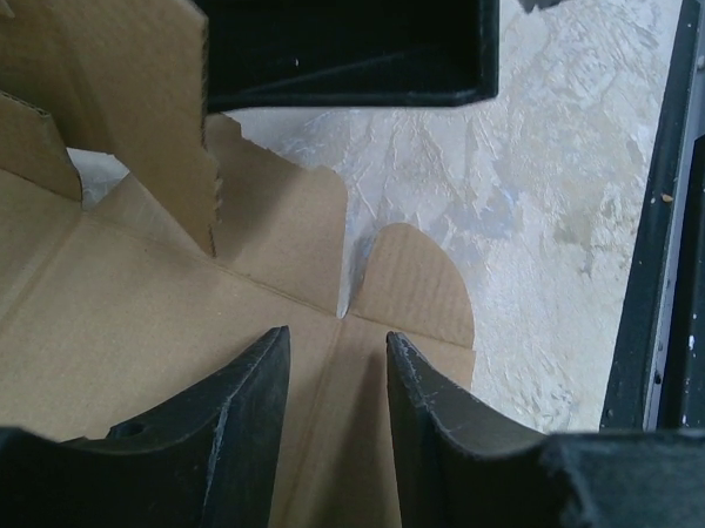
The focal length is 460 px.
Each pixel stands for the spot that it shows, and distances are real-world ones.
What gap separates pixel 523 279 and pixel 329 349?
9.9 cm

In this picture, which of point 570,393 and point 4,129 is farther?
point 570,393

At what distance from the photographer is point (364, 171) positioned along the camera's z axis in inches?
7.57

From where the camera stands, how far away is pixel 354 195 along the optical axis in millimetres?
186

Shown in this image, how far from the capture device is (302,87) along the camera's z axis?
0.10 m

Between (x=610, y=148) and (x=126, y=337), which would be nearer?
(x=126, y=337)

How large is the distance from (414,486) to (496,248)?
0.465ft

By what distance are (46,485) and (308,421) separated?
0.11 metres

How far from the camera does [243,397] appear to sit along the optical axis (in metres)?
0.09

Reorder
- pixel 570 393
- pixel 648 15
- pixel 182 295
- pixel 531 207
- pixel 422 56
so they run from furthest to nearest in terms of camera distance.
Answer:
pixel 648 15 > pixel 531 207 > pixel 570 393 > pixel 182 295 > pixel 422 56

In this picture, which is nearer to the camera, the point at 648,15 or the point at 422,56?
the point at 422,56

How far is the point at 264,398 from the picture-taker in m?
0.11

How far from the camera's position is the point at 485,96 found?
0.09 metres

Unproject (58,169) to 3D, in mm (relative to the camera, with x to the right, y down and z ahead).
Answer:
(-85, -27, 133)

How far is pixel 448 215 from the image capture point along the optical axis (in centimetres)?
20.1

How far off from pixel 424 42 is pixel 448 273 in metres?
0.11

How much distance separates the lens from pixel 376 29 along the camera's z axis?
8.7 cm

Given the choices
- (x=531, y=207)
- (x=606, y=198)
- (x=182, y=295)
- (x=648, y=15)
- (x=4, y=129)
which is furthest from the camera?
(x=648, y=15)

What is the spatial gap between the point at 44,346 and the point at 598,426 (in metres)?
0.21

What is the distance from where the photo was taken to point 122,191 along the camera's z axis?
0.501 ft

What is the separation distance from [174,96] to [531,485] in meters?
0.09

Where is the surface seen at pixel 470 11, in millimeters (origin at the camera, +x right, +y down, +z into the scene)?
(21, -44, 79)

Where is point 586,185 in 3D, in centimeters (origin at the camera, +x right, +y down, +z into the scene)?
(12.7, -4.2, 24.4)
